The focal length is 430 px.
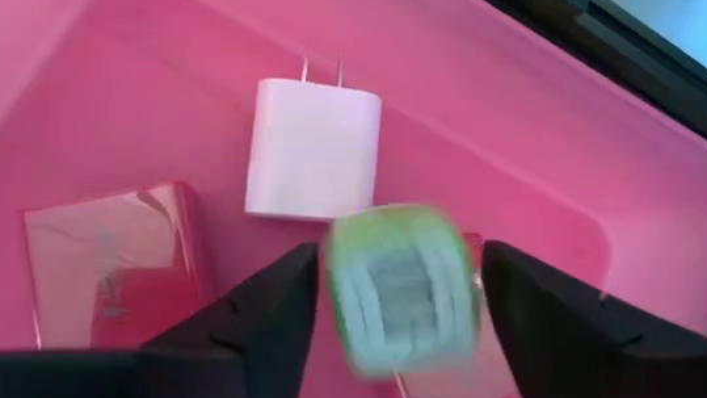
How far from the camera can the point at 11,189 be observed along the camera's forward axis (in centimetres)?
14.4

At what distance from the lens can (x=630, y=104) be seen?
0.19 meters

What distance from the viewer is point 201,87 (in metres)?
0.16

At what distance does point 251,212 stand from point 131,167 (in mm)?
52

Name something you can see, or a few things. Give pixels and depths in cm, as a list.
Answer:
- white plug block (312, 147): 13.6 cm
- red block (105, 262): 12.2 cm

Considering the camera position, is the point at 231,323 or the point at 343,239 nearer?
the point at 231,323

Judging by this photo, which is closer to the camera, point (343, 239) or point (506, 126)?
point (343, 239)

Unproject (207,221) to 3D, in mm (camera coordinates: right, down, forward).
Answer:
(-52, 8, 155)

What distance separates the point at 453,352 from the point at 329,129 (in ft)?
0.25

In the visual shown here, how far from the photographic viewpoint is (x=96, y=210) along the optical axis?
122 millimetres

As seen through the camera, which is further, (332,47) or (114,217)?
(332,47)

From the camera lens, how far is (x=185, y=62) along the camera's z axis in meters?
0.16

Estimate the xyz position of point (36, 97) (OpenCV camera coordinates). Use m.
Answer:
(-0.109, -0.035, 0.148)

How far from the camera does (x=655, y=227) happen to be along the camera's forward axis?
0.18m

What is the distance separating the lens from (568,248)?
182mm

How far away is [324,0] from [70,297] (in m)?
0.13

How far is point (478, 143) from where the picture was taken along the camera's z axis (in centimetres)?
17.7
